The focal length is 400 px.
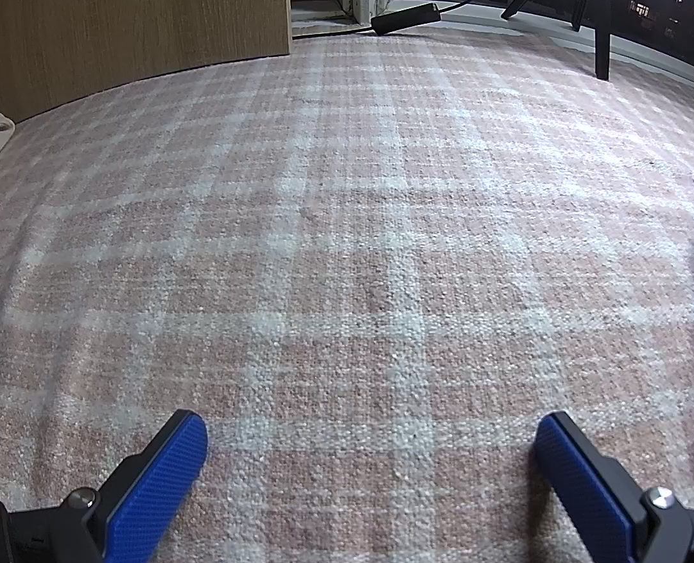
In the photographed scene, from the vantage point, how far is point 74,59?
298 millimetres

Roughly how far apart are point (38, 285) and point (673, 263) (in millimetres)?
349

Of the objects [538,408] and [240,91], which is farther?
[240,91]

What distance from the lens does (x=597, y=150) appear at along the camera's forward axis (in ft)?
0.735

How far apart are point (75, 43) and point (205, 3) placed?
0.155 metres

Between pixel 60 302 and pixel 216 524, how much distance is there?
5.49 inches

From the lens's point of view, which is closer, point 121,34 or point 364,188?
point 364,188

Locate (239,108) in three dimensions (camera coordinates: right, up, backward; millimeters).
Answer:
(-81, 130, -269)

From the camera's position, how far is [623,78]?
0.330 m

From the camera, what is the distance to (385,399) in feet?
0.426

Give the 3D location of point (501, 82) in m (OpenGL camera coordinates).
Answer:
(0.128, 0.171, -0.286)

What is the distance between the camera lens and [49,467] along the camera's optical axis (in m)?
0.110

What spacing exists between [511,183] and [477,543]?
177 mm

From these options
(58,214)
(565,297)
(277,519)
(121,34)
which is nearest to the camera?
(277,519)

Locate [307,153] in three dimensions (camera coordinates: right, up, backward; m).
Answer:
(-0.024, 0.075, -0.223)

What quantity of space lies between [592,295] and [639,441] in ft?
0.222

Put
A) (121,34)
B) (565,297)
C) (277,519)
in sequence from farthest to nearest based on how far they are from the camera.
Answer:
(121,34) > (565,297) > (277,519)

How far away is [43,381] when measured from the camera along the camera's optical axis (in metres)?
0.136

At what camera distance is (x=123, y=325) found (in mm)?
154

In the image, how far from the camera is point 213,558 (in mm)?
95

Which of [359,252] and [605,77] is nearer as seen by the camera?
[359,252]

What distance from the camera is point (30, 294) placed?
16.8cm

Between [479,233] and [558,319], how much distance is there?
0.055 meters
